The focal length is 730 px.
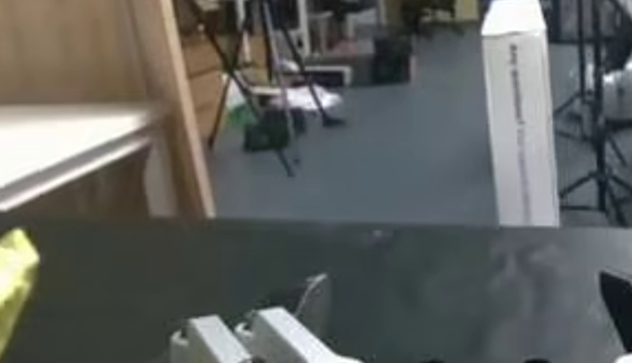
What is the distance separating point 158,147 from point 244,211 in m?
1.805

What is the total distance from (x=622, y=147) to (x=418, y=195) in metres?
1.022

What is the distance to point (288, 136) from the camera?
4.094 meters

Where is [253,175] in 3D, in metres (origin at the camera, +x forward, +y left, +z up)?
(3.735, 0.299, 0.034)

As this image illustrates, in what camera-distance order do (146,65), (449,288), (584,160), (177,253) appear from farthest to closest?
(584,160), (146,65), (177,253), (449,288)

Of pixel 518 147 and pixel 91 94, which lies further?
pixel 91 94

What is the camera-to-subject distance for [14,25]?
1.818 m

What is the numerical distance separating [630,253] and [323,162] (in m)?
3.261

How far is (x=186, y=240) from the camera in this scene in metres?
0.757

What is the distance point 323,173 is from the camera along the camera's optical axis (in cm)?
362.9

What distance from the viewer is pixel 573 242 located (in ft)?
2.032

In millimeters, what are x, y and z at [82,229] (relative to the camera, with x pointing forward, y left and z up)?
(829, 243, -48)

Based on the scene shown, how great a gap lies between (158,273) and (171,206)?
87.1 cm

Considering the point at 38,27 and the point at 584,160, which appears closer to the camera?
the point at 38,27

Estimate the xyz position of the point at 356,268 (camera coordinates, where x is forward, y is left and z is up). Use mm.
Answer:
(638, -37, -74)

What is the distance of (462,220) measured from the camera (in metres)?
2.837

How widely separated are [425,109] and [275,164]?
1175 mm

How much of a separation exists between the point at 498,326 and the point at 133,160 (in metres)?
1.129

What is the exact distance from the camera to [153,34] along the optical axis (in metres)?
1.467

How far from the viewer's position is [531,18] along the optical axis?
133.7 centimetres

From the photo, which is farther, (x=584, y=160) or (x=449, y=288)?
(x=584, y=160)

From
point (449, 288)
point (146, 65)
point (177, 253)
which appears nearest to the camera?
point (449, 288)

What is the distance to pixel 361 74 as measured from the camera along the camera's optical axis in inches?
222.97
